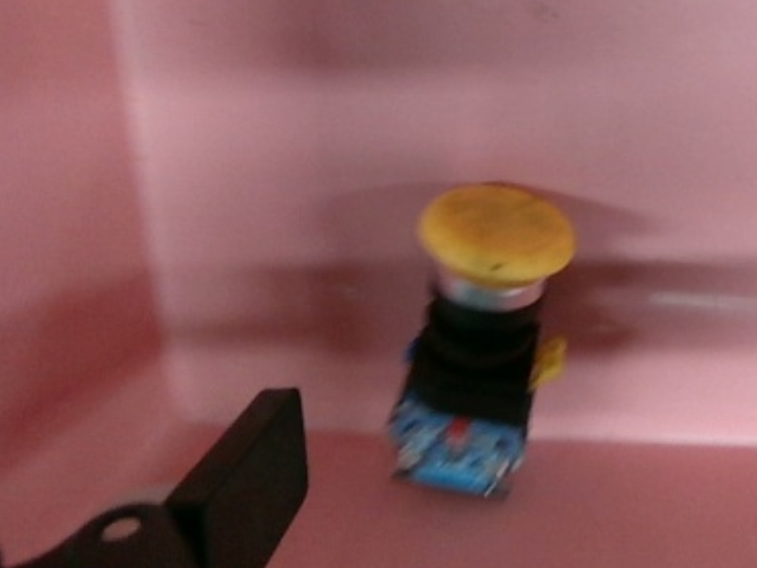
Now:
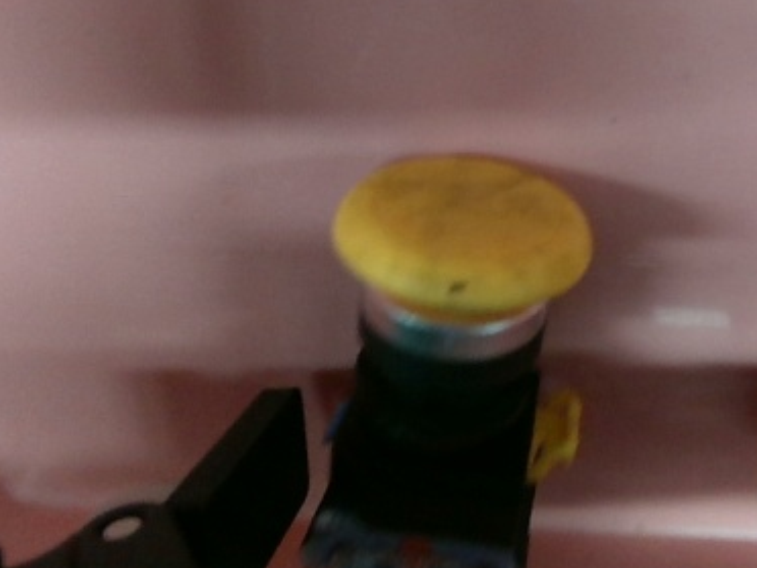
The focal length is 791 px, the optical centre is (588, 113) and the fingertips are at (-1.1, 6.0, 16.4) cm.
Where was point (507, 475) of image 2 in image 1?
[517, 383]
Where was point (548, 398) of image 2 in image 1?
[544, 340]
